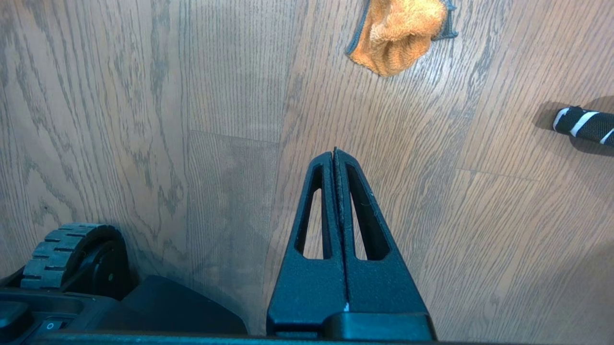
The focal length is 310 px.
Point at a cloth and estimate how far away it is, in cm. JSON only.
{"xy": [398, 33], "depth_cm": 29.8}
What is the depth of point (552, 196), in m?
0.435
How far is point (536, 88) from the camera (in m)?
0.386
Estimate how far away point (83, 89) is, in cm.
41.4
